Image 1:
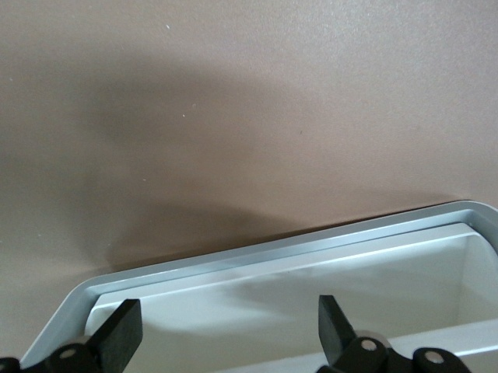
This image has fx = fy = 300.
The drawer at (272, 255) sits 0.20 metres from the camera.
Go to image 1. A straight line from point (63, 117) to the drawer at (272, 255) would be 0.15 metres long.
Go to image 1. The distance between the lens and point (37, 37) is 0.15 metres.
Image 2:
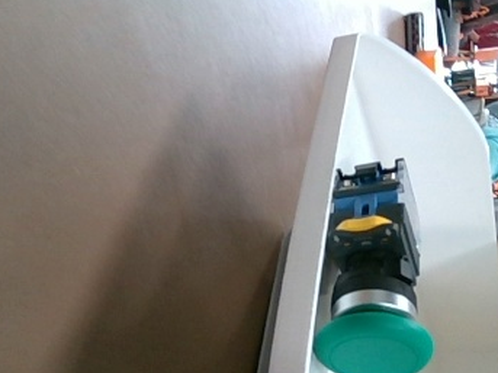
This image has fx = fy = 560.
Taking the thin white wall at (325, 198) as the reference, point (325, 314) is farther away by 0.04 metres.
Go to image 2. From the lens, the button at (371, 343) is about 0.20 metres away.
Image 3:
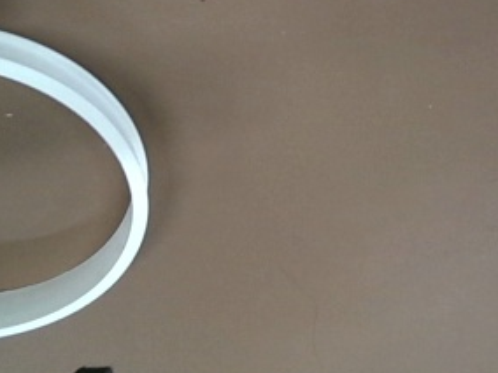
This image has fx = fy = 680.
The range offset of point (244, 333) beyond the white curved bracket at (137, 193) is 0.10 metres.
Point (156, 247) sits 0.37 metres from the camera.
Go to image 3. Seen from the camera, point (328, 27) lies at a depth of 0.31 metres.
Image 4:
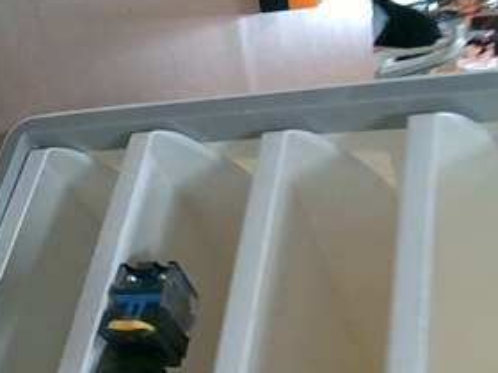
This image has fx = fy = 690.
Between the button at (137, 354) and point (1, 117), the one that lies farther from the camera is point (1, 117).
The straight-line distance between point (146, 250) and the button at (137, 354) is 0.05 metres.
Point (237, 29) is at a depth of 0.72 metres.
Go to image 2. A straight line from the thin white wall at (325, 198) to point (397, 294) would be 0.05 metres long.
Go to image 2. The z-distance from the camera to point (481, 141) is 0.31 metres.
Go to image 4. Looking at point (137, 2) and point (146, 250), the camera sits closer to point (146, 250).
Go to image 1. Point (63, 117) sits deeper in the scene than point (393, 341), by 0.03 metres.
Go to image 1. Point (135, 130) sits 0.18 metres from the camera.
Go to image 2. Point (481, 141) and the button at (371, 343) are 0.17 metres apart.
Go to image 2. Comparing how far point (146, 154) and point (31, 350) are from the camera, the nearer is point (31, 350).
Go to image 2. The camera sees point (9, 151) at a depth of 0.18 metres.
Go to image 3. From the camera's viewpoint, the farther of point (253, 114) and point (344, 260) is point (344, 260).
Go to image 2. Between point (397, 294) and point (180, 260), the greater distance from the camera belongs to point (180, 260).
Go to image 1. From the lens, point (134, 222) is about 0.20 metres away.
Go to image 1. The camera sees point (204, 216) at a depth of 0.20 metres.
